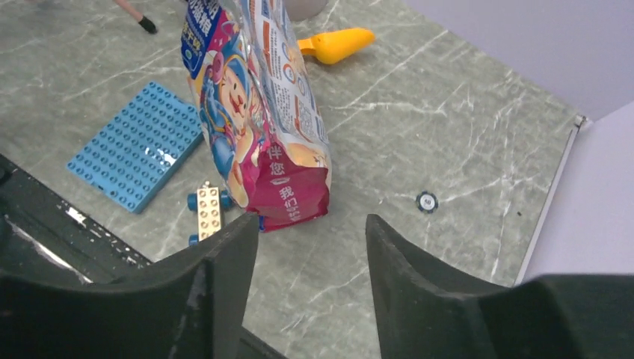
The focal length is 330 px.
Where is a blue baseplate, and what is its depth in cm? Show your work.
Location: (139, 149)
Opposite edges: (102, 190), (179, 99)
Apparent size = sqrt((179 - 102)^2 + (190 - 99)^2) = 119 px
Real size ≈ 18.5 cm
Depth = focal length * real size / apparent size = 330 * 18.5 / 119 = 51.3 cm
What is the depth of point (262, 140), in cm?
32.4
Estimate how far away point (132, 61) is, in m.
0.58
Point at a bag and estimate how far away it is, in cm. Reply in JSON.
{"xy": [260, 117], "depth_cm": 32.4}
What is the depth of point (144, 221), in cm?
49.3
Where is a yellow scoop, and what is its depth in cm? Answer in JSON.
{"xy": [331, 46], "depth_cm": 58.5}
